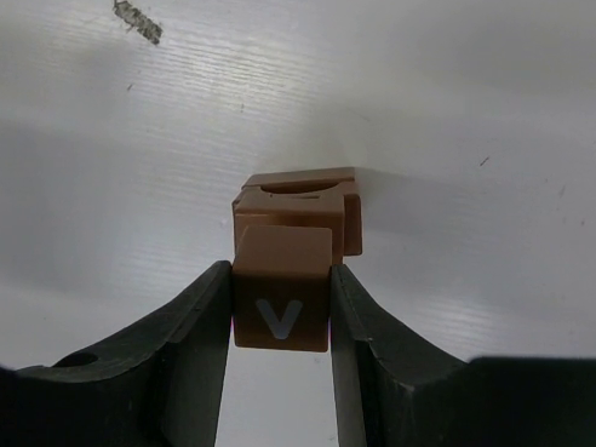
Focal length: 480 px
How far do you reckon the V-marked block at (281, 307) is from the surface at (365, 377)? Tell me briefly.
About 7.5cm apart.

hey which is further back, the surface at (205, 211) or the V-marked block at (281, 307)
Answer in a sentence.
The farther one is the surface at (205, 211).

Let me know the depth of the surface at (357, 44). Tell me briefly.
Roughly 24.9cm from the viewpoint.

How far does the camera sit from the surface at (365, 377)? Answer in a sentence.
It's about 6.9cm away.

